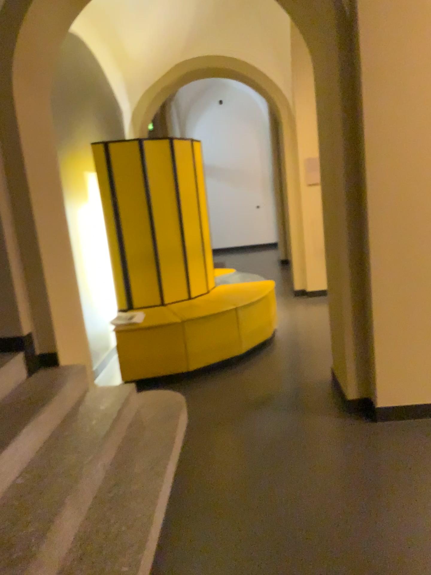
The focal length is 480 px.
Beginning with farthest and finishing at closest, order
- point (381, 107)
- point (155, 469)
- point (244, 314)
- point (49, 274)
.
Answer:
point (244, 314) > point (49, 274) > point (381, 107) > point (155, 469)

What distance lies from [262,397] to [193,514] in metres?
1.26

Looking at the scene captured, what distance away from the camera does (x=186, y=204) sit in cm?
440

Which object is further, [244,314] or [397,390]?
[244,314]

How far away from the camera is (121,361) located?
3.66m

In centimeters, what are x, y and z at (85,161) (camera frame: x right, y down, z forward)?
(-116, -107, 432)

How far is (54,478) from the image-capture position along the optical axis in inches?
81.6

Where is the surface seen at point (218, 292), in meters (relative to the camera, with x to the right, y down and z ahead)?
(0.03, 0.10, 4.38)

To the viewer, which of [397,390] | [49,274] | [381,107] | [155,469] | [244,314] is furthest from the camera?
[244,314]

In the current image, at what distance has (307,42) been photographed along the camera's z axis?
8.86 ft

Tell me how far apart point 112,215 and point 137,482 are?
2.42 meters

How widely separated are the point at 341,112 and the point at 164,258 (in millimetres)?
2129

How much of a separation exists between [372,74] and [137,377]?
2597 mm

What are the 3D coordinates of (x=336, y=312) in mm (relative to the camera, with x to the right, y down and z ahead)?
(759, 193, 3002)

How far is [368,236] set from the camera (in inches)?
107

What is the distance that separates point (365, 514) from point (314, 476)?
35 centimetres

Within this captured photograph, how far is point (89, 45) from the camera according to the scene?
4.37m

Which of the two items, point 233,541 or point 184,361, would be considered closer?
point 233,541

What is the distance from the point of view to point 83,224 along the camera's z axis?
13.8 ft

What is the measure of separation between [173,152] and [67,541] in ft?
10.7

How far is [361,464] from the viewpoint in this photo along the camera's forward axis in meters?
2.46

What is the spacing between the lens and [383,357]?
279 centimetres

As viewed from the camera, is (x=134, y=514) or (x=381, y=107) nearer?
(x=134, y=514)
